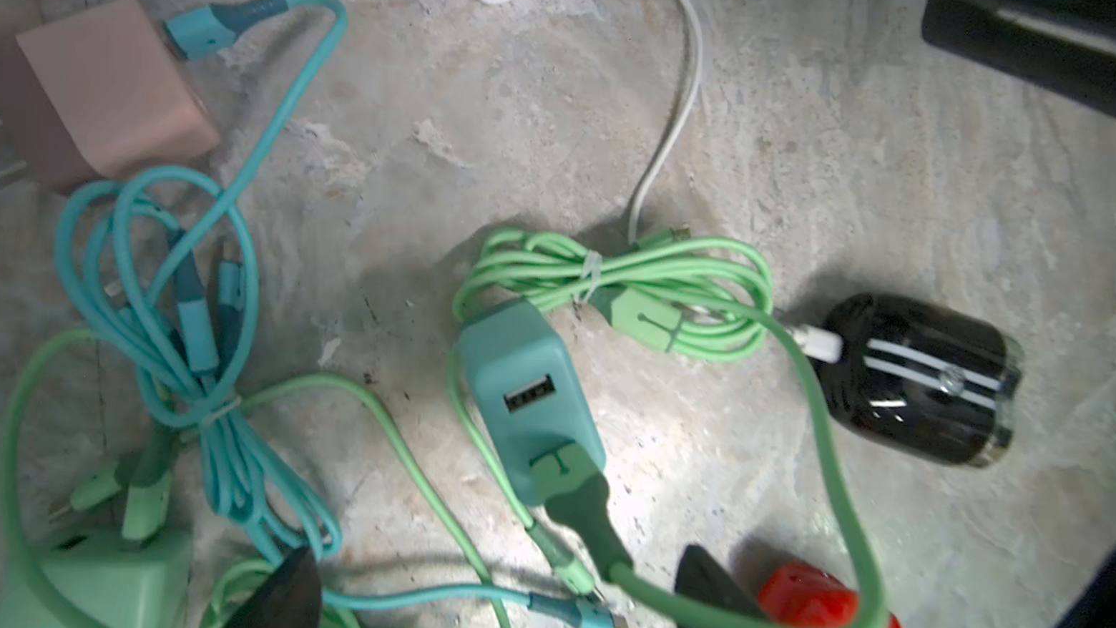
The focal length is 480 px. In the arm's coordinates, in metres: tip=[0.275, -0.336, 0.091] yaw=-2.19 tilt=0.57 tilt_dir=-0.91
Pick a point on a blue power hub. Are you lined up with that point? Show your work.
Blue power hub: at (514, 354)
Spot straight below the gripper: (458, 455)
Error right in the image ≈ 0.010 m
Error up in the image ≈ 0.036 m
Image right, in the arm's axes = (cos(yaw), sin(yaw)) = (cos(-2.19), sin(-2.19)) = (-0.580, -0.814)
Image up, in the arm's axes = (-sin(yaw), cos(yaw)) = (0.814, -0.580)
Move = error right × image right + error up × image up = 0.010 × (-0.580, -0.814) + 0.036 × (0.814, -0.580) = (0.024, -0.029) m
New position = tip + move = (0.275, -0.336) + (0.024, -0.029) = (0.299, -0.365) m
Distance to move = √(0.024² + (-0.029)²) = 0.038 m
Lined up (within 0.02 m)? 0.038 ≥ 0.02, so no
